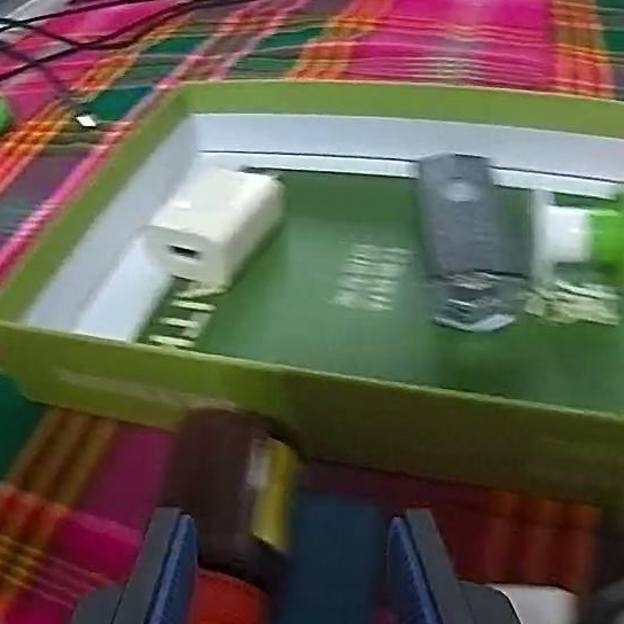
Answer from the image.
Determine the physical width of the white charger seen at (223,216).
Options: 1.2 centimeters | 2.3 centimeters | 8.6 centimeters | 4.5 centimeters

4.5 centimeters

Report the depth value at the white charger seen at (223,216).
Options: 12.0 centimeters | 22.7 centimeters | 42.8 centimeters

22.7 centimeters

